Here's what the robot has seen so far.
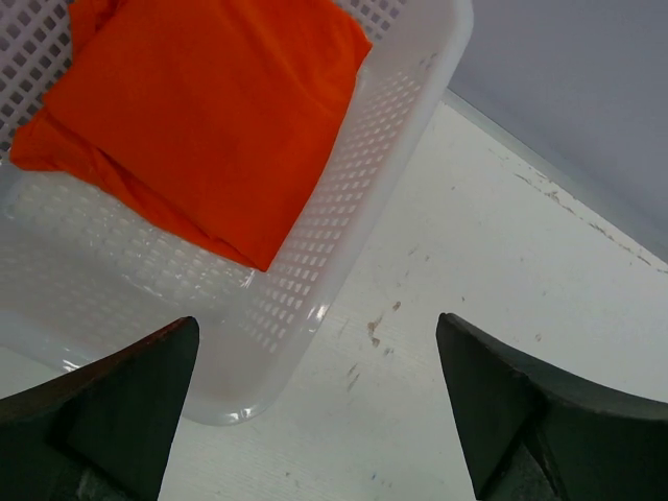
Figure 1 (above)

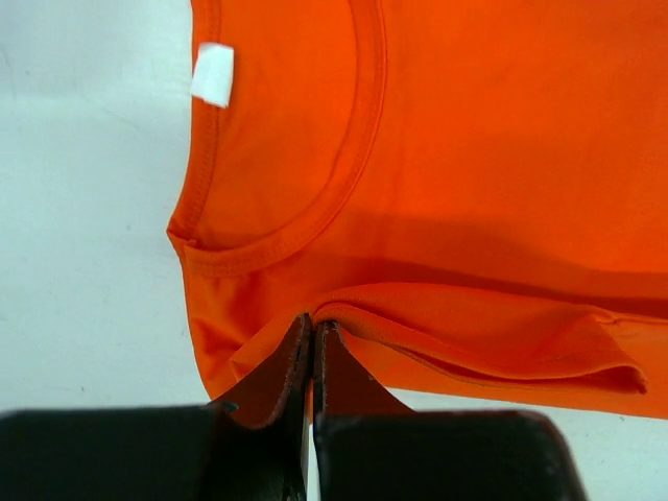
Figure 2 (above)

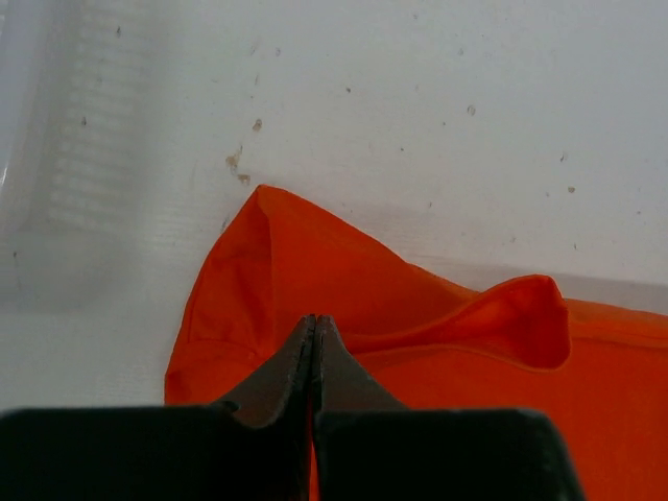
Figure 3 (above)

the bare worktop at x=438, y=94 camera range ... 30.7 cm
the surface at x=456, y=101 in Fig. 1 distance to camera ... 41.4 cm
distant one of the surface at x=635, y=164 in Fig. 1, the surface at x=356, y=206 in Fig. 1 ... the surface at x=635, y=164 in Fig. 1
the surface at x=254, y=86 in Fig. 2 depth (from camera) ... 18.5 cm
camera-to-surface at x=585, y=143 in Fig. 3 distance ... 33.7 cm
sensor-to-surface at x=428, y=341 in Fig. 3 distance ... 26.1 cm
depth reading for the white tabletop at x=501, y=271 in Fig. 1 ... 41.2 cm
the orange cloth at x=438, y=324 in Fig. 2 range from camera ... 19.0 cm
